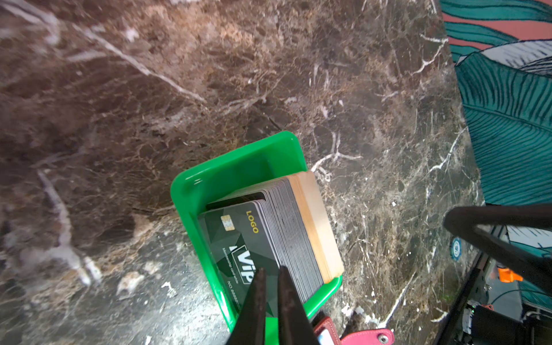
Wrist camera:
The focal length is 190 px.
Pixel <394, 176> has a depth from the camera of 280 millimetres.
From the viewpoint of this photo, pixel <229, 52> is 171 millimetres away.
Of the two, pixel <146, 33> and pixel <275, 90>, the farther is pixel <275, 90>.
